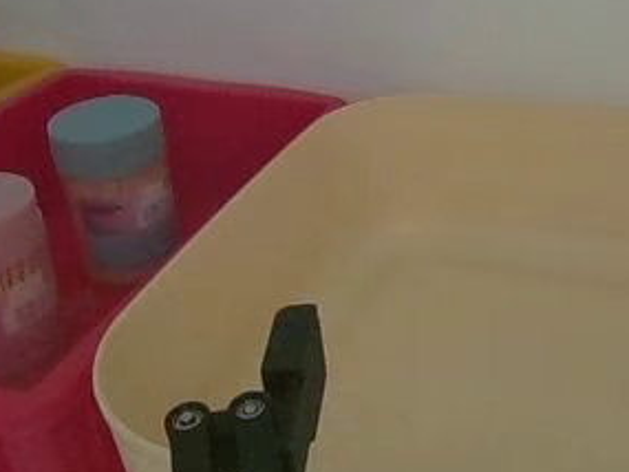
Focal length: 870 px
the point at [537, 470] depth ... 0.327m
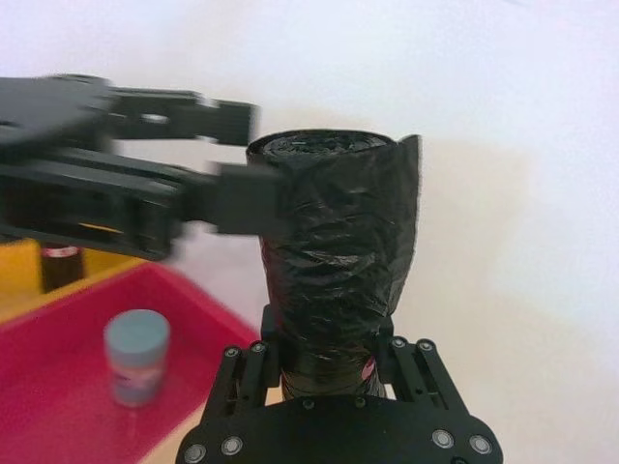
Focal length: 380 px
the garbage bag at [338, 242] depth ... 0.108m
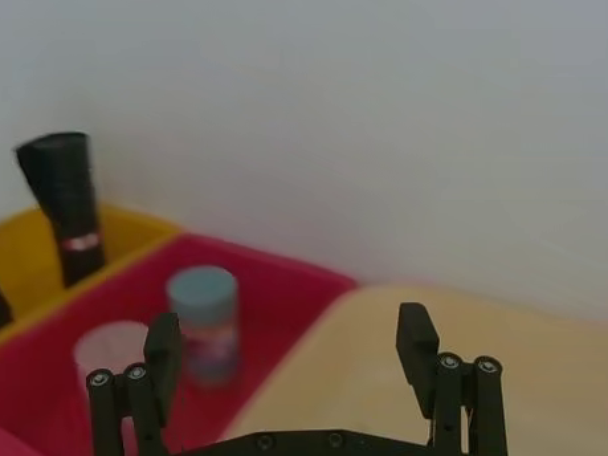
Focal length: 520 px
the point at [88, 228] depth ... 0.442m
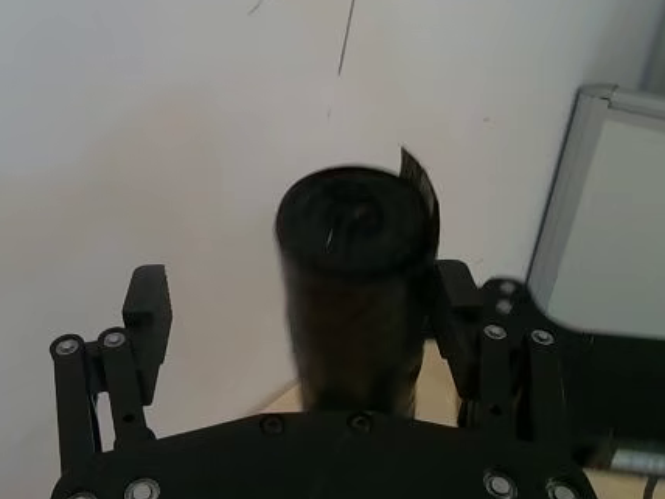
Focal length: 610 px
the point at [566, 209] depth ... 0.723m
